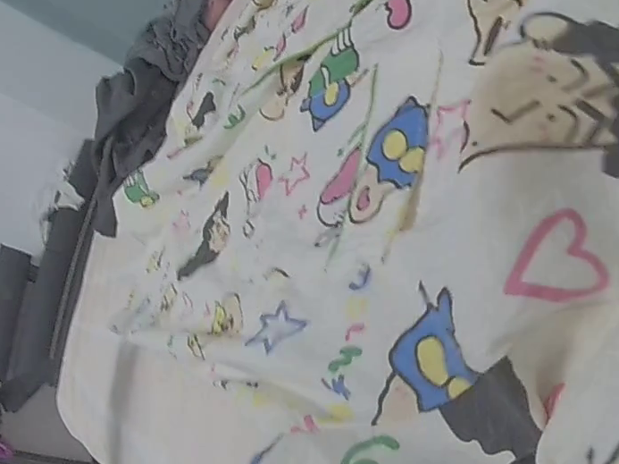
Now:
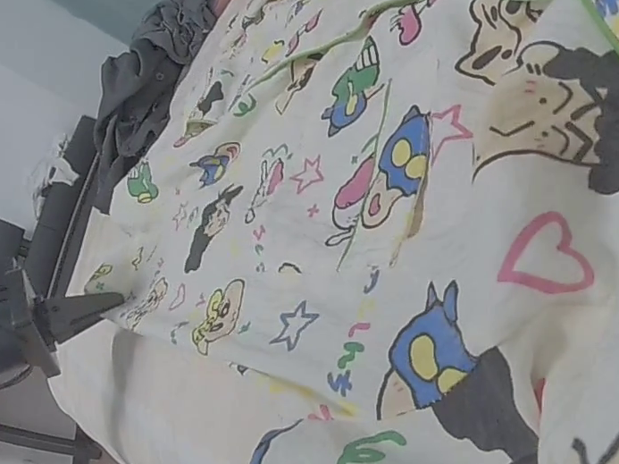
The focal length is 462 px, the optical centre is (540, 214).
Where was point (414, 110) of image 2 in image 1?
[409, 101]
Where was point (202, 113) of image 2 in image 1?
[196, 127]
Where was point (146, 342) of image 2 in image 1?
[145, 359]
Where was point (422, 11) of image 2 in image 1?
out of view
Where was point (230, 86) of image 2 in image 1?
[222, 96]
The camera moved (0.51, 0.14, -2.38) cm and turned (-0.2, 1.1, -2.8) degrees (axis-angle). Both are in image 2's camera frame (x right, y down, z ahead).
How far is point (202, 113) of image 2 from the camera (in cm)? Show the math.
In image 1: (196, 127)
Lens distortion: too large to triangulate
Depth ~ 34.8 cm
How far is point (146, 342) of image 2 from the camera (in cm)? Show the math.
In image 1: (145, 359)
Lens distortion: too large to triangulate
Depth ~ 29.5 cm
